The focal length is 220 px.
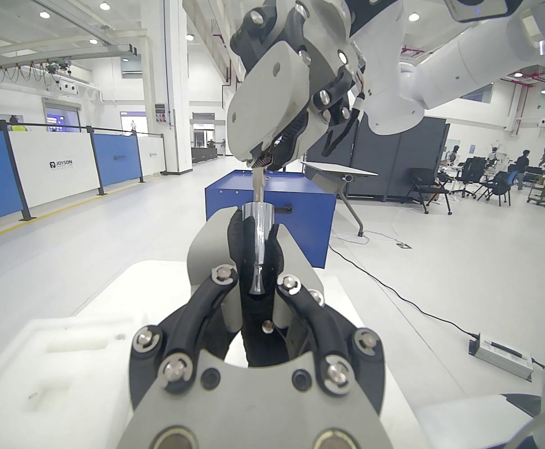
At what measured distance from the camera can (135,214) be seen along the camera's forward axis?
275.3 cm

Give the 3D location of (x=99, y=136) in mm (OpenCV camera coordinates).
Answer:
(-3053, -1578, 3514)

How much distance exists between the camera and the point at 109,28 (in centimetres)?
403.3

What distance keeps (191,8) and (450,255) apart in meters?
7.277

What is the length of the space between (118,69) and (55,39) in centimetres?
133.7

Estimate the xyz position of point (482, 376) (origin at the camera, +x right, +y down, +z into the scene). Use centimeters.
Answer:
(101.5, 73.0, 97.4)

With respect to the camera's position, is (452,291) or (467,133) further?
(467,133)

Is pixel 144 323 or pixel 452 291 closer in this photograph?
pixel 144 323

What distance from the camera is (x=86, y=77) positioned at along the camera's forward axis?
15.726ft

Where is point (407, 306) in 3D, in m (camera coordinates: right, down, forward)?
(0.909, 0.553, 1.464)

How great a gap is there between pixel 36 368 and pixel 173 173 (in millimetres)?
6519

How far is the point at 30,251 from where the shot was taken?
5.459ft

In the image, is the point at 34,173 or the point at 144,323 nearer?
the point at 144,323

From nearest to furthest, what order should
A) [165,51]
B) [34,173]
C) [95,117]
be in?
[34,173] → [165,51] → [95,117]

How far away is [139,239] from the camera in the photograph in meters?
2.079

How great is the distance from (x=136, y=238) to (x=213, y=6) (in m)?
5.831

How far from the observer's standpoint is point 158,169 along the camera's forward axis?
18.345 ft

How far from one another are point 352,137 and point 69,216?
4.508 meters

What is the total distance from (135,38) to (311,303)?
6494mm

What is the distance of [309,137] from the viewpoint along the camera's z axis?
0.122m

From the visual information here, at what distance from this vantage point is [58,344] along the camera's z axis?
0.965 ft

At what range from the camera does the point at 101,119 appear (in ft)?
16.999

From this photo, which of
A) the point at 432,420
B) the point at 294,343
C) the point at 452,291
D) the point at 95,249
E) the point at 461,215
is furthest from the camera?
the point at 461,215
